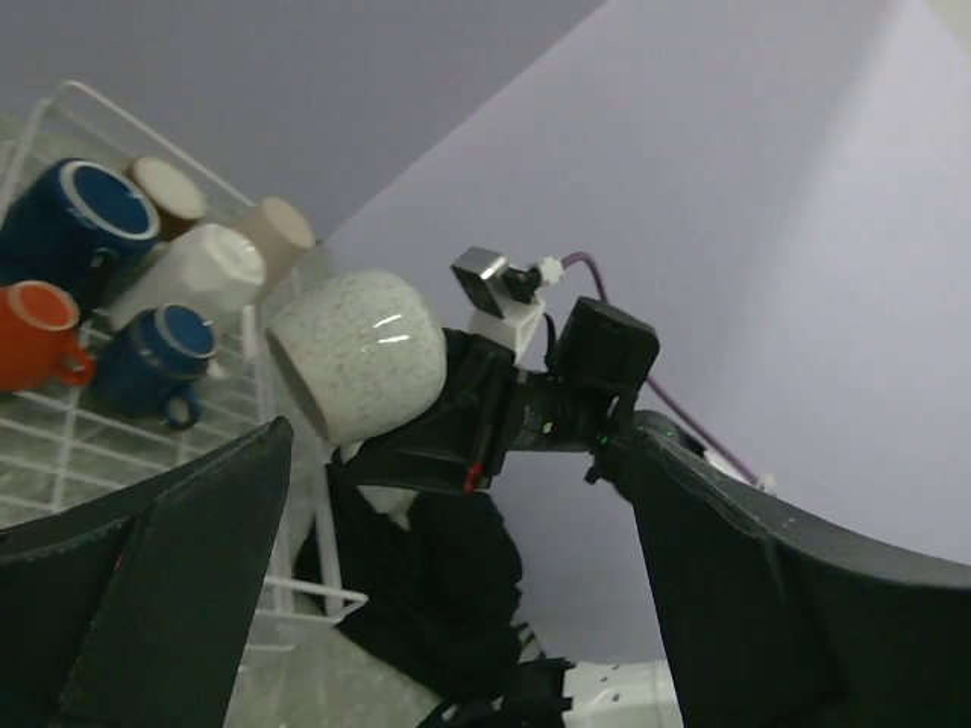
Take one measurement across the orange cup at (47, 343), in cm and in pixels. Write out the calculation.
Physical size ≈ 6.4 cm
Endpoints: (47, 284), (47, 379)
Apparent size = 379 - 284 = 95 px
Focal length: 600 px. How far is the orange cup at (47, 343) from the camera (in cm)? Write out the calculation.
Distance from the camera = focal length · physical size / apparent size = 600 · 6.4 / 95 = 40.4 cm
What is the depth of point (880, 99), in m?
0.727
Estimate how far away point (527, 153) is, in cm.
89.8
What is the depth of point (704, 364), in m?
0.785
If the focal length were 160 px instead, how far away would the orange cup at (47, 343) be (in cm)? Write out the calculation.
Distance from the camera = focal length · physical size / apparent size = 160 · 6.4 / 95 = 10.8 cm
